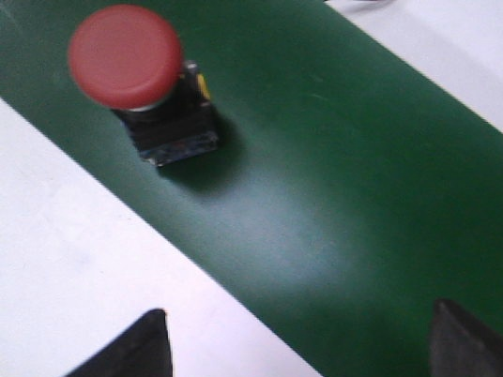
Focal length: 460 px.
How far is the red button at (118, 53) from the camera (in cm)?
14.2
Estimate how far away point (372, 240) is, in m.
0.22
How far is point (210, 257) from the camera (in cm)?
21.6
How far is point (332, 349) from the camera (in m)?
0.21
